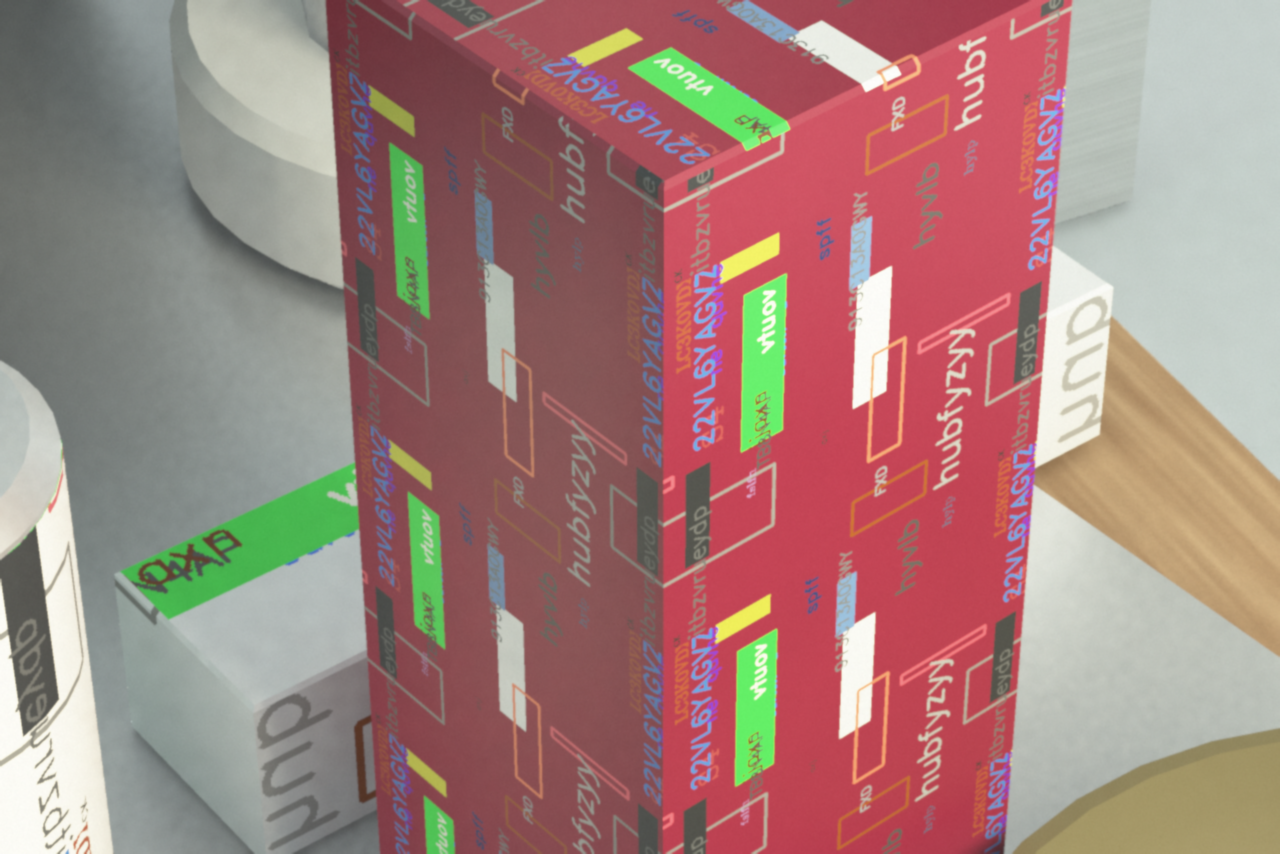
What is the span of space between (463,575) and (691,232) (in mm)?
94

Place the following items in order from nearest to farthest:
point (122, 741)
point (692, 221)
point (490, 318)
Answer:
point (692, 221), point (490, 318), point (122, 741)

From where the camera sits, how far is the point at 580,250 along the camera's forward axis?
1.604 feet

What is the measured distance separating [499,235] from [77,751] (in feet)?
0.391

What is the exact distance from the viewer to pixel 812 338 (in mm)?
503

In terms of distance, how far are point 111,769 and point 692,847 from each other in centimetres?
16.0

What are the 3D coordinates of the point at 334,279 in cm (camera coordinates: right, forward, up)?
(-6.2, 77.1, 3.0)

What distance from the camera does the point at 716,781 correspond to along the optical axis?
539mm

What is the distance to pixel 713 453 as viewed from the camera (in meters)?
0.501

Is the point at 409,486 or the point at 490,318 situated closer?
the point at 490,318

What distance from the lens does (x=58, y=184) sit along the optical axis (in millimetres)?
807

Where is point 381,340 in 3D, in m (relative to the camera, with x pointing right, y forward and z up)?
(-0.037, 0.541, 0.012)

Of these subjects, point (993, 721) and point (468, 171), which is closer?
point (468, 171)

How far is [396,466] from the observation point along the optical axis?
1.816 ft

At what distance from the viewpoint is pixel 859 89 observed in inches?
19.07

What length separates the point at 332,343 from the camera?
0.763 meters

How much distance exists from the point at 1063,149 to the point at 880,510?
5.882ft

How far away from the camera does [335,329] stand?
2.516 feet

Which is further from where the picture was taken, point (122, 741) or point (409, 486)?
point (122, 741)

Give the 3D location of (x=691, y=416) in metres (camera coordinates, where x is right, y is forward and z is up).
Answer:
(0.007, 0.494, 0.001)

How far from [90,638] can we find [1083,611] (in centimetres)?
18.1

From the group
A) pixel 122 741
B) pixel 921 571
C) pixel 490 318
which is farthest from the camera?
pixel 122 741
